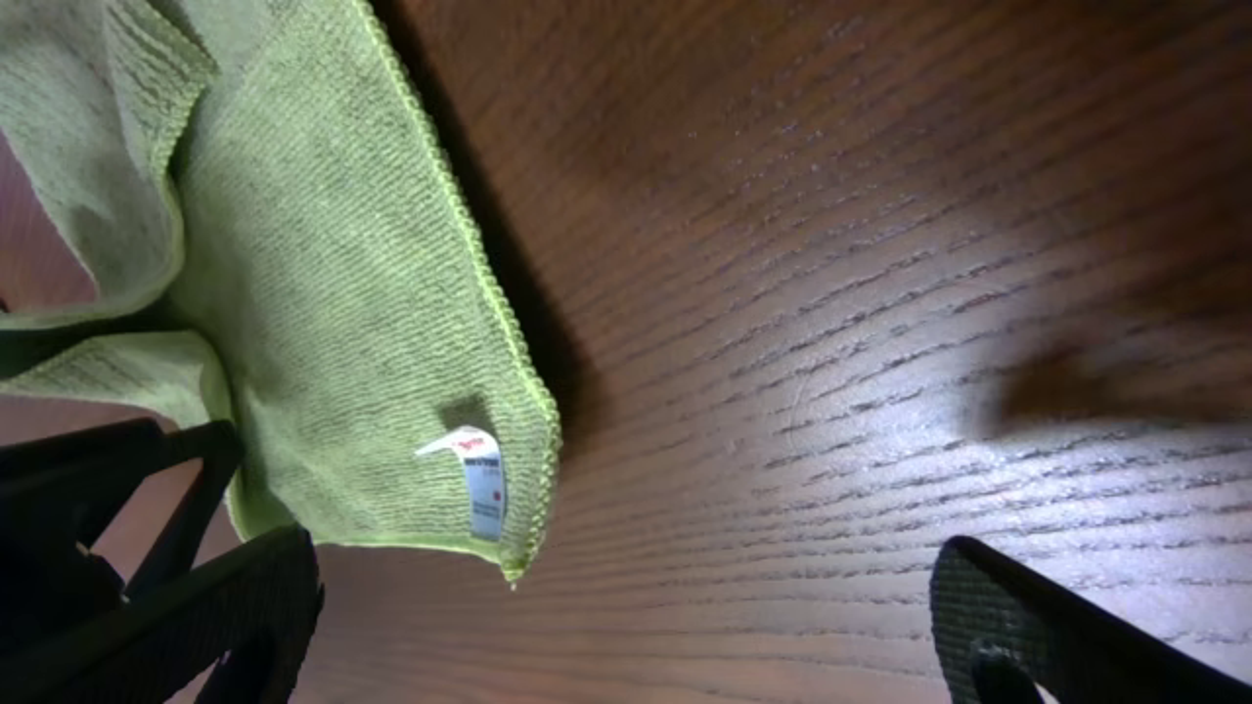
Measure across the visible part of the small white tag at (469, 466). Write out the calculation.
Physical span ≈ 2.8 cm
Endpoints: (446, 434), (504, 515)
Span in the image = √((504 - 446)² + (515 - 434)²) = 100 px
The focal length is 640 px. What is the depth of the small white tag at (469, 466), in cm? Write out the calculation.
Depth = focal length × physical span / span in the image = 640 × 2.8 / 100 = 17.9 cm
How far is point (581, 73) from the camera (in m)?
0.12
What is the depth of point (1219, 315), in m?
0.08
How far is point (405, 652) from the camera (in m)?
0.28
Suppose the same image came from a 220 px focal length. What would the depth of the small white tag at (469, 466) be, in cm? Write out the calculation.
Depth = focal length × physical span / span in the image = 220 × 2.8 / 100 = 6.2 cm
